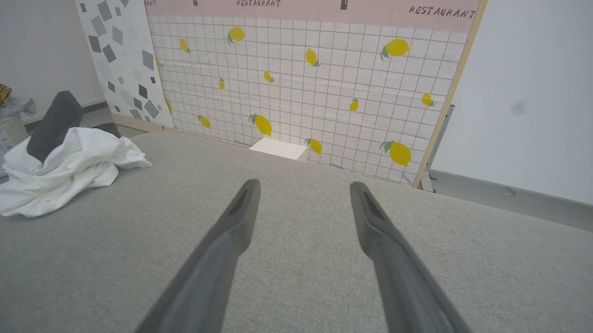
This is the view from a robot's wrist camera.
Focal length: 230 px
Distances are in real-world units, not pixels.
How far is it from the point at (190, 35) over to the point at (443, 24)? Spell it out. Ninety-six centimetres
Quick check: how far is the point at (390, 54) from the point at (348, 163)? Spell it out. Forty-three centimetres
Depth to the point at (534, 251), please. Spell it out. Twenty-nine centimetres
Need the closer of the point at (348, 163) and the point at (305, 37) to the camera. The point at (305, 37)
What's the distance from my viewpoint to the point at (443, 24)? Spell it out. Sixty-five centimetres
